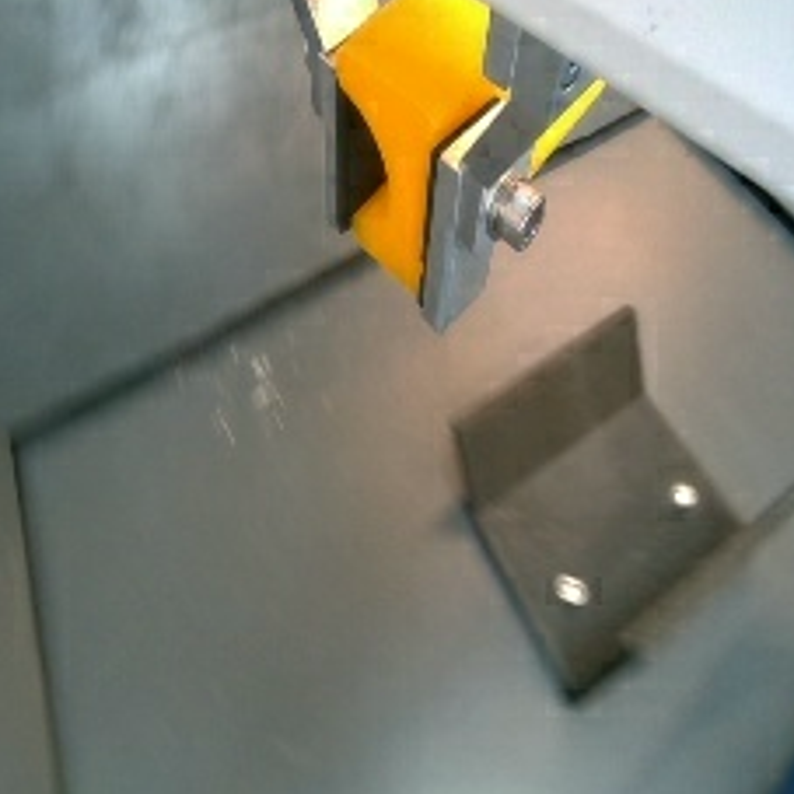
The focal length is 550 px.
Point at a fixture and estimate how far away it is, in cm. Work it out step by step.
Position in the image: (585, 484)
Endpoints: (488, 558), (691, 456)
Apparent span = sqrt((691 - 488)**2 + (558 - 456)**2) = 227 px
Real span ~ 12.2 cm
Depth = focal length * real span / apparent span = 550 * 12.2 / 227 = 29.6 cm
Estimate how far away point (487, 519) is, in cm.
27.7
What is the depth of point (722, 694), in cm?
24.9
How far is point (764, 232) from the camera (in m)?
0.378
